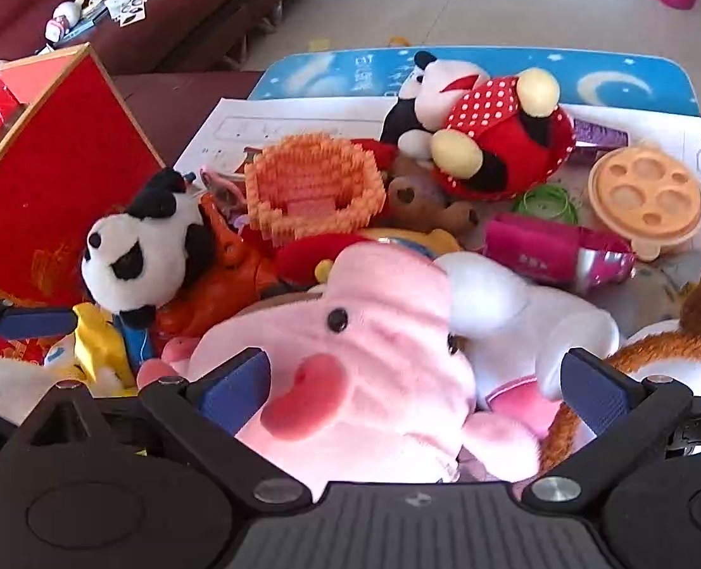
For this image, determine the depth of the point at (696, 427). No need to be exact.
Maybe 7 centimetres.
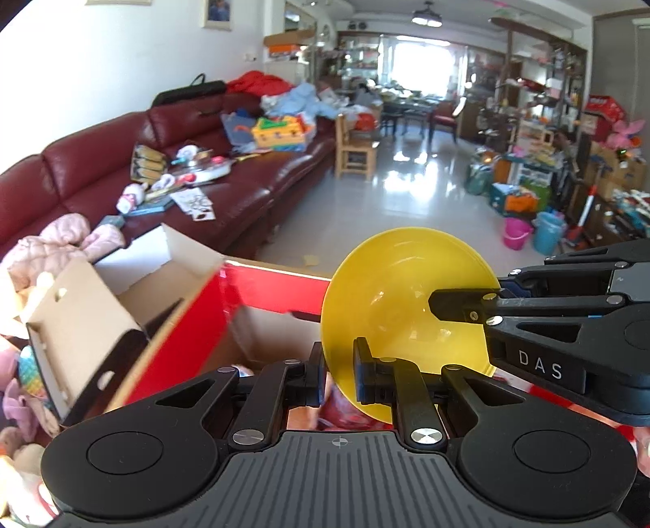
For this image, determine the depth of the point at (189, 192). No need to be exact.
Maybe 116 centimetres.
